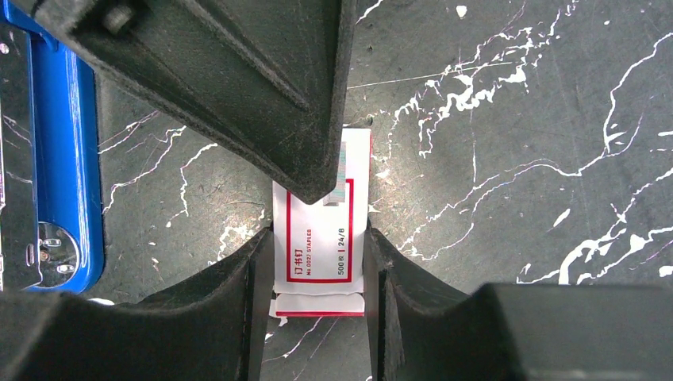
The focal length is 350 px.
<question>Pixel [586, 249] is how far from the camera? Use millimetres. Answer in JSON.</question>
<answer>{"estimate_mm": 160}</answer>
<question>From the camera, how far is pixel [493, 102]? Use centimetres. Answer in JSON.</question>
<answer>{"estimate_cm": 14.9}</answer>
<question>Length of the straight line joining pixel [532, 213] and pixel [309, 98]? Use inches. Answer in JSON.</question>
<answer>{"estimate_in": 4.8}</answer>
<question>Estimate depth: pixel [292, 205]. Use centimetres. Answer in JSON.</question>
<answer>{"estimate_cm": 13.9}</answer>
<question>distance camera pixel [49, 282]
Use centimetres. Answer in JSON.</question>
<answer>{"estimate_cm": 14.2}</answer>
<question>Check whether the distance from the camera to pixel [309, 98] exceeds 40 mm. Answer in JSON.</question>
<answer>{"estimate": true}</answer>
